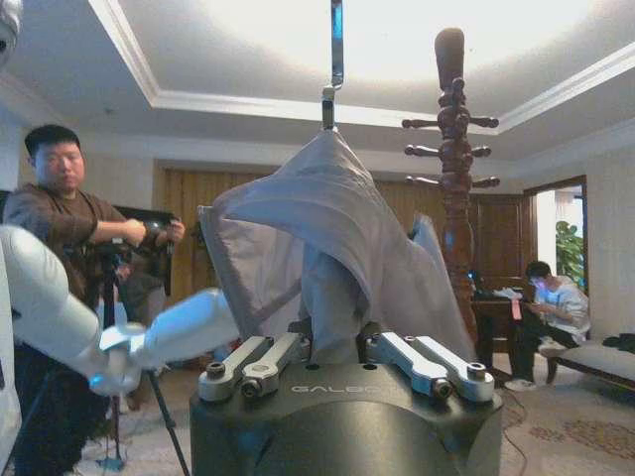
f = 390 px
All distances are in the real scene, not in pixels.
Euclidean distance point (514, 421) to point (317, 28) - 304.9 cm.
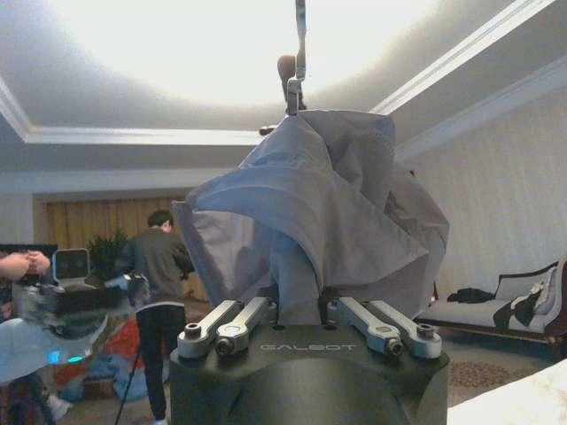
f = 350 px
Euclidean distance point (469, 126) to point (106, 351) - 457.9 cm.
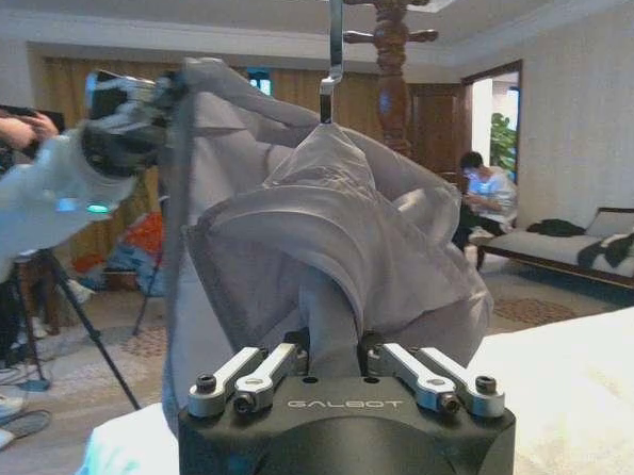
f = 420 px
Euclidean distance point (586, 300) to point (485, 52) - 310.6 cm.
